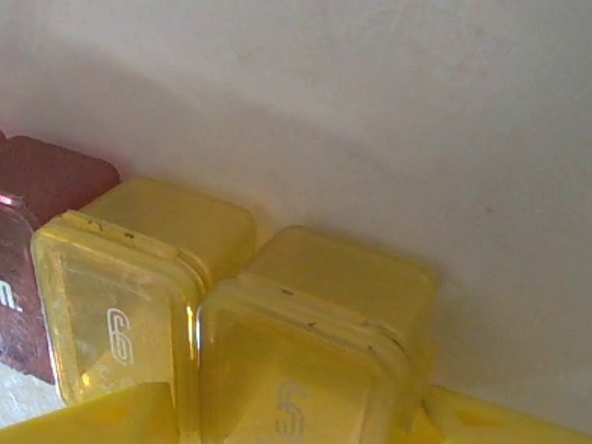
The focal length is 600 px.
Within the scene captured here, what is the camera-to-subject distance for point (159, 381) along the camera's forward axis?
0.290 feet

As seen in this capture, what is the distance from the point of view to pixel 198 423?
0.091m

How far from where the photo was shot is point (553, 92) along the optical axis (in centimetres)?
7.5

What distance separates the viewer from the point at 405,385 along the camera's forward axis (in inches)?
2.91

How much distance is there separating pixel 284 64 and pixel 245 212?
25 millimetres

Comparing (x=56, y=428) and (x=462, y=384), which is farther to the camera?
(x=462, y=384)

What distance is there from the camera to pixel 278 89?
9.1 centimetres

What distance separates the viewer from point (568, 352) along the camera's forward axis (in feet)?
0.283

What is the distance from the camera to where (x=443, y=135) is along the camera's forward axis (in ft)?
0.270

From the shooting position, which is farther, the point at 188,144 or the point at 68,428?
the point at 188,144

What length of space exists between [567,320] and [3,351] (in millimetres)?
95

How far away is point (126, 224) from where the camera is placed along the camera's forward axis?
8.9 cm

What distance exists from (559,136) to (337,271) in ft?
0.112

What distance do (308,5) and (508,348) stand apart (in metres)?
0.058

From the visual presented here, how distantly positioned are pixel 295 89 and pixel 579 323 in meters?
0.053

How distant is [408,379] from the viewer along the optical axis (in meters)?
0.075

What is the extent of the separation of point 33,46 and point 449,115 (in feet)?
0.254

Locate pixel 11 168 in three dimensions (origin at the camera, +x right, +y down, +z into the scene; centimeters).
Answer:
(-4.8, -0.9, 9.9)

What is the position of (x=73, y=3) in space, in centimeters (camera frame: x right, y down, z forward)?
(-3.9, -3.8, 10.1)

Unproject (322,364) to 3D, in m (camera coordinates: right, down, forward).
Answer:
(0.003, 0.017, 0.074)
